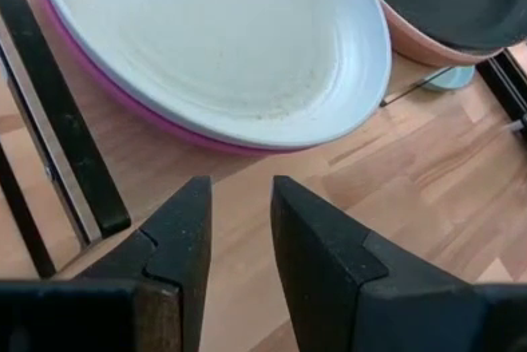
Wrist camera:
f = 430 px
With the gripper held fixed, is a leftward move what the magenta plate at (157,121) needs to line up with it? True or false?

False.

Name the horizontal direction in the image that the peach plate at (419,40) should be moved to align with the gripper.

Left.

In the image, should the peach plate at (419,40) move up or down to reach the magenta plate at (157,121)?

Down.

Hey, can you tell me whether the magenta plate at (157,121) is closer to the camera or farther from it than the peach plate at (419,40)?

Closer.

